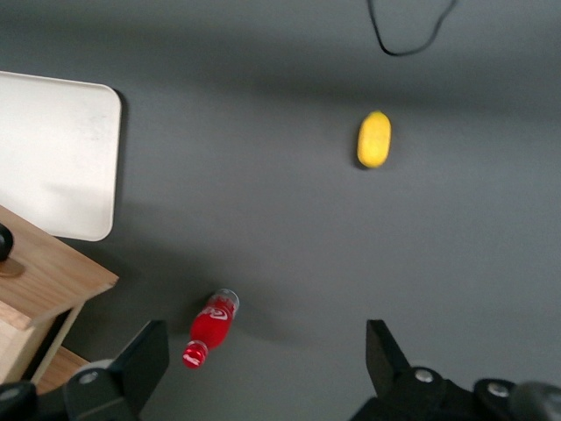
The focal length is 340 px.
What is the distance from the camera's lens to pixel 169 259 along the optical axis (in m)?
0.604

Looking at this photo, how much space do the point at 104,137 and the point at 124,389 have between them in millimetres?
571

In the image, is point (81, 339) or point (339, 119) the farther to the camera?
point (81, 339)

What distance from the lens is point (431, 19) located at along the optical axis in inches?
21.72

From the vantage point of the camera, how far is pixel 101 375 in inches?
3.97

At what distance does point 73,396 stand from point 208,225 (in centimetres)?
51.1

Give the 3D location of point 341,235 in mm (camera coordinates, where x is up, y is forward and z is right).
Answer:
(-43, 593, 100)

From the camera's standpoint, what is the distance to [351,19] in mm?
553

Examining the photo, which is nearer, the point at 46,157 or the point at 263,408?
the point at 46,157

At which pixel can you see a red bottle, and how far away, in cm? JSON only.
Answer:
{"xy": [210, 325], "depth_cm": 47.9}

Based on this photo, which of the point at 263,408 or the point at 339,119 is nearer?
the point at 339,119

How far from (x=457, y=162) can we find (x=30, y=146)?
740 mm

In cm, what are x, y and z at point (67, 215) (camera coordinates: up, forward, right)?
(-0.8, 59.6, -38.5)

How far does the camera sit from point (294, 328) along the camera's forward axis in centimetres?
61.4

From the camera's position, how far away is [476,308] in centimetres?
60.5

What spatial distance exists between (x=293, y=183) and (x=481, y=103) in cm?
34.6

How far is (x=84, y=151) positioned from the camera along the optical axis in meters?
0.583

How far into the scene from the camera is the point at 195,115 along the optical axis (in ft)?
1.883
